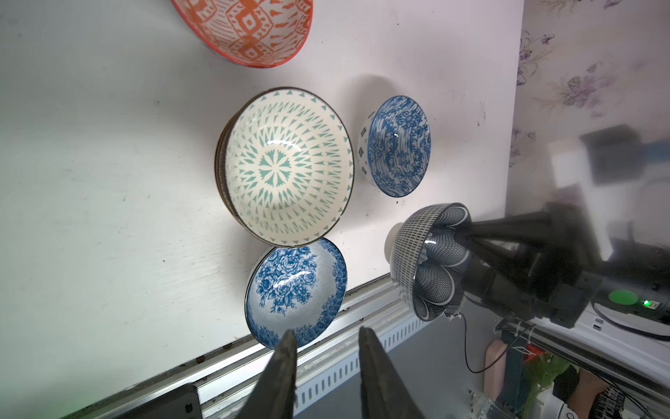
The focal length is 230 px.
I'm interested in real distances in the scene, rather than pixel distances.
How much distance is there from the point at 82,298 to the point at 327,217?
0.21 metres

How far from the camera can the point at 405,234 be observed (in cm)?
22.3

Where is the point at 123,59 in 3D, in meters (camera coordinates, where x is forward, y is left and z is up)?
(0.190, 0.167, 0.111)

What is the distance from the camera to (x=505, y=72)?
533 millimetres

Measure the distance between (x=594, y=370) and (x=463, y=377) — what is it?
0.38m

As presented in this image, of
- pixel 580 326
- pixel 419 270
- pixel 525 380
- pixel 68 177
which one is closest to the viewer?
pixel 68 177

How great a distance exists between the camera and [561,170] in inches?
7.24

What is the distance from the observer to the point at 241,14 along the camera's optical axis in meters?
0.22

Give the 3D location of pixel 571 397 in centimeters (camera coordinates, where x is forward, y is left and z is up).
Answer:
(99.5, -102.3, -75.6)

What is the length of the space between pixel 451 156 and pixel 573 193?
0.29 metres

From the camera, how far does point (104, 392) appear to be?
21.3 centimetres

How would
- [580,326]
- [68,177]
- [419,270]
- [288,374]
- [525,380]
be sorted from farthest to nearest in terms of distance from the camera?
[525,380] > [580,326] > [419,270] > [68,177] > [288,374]

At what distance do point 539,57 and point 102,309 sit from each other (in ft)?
3.11

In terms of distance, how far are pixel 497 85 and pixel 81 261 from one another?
72.9cm

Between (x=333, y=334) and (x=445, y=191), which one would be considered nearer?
(x=333, y=334)

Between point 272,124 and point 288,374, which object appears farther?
point 272,124

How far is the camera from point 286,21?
227 mm

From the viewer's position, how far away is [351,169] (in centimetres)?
21.9

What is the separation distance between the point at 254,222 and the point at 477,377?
0.85 metres

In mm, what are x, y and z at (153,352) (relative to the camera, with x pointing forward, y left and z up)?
(230, 173, -134)

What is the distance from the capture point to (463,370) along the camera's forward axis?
2.088 ft

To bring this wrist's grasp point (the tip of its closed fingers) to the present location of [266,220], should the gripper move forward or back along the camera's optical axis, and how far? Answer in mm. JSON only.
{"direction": "forward", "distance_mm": 112}

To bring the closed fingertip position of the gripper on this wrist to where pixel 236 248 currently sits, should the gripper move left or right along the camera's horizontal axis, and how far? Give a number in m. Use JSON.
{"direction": "left", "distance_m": 0.104}

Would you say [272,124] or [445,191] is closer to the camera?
[272,124]

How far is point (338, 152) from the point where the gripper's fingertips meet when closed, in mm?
160

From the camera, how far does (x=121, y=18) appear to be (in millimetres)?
186

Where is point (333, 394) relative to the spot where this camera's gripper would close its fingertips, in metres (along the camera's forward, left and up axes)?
(0.275, -0.004, -0.226)
